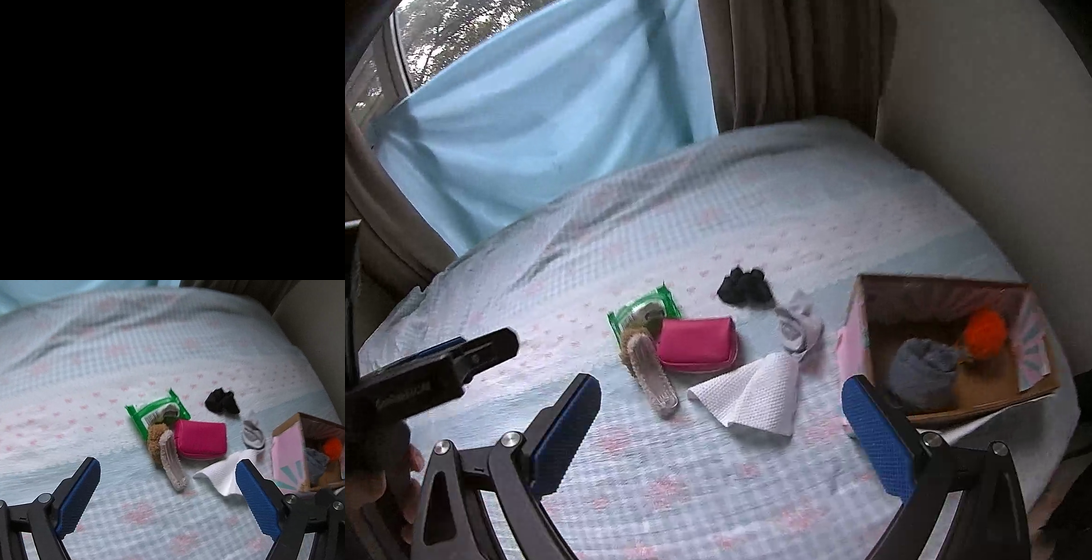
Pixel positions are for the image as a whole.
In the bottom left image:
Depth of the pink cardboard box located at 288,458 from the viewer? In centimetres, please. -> 35.1
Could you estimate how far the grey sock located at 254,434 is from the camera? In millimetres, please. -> 398
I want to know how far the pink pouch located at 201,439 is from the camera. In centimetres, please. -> 34.5
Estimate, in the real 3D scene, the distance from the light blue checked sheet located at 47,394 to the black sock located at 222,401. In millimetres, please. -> 395
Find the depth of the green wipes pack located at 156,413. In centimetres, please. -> 34.0
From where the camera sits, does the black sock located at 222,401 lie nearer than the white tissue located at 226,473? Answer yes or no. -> No
